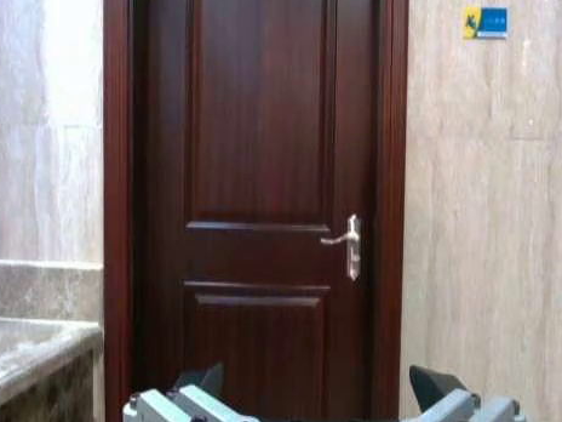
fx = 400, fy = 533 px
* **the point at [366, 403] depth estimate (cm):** 112.0
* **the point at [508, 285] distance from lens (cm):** 106.3
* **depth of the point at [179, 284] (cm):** 121.0
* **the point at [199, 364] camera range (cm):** 120.2
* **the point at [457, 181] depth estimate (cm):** 108.2
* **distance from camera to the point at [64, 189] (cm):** 115.2
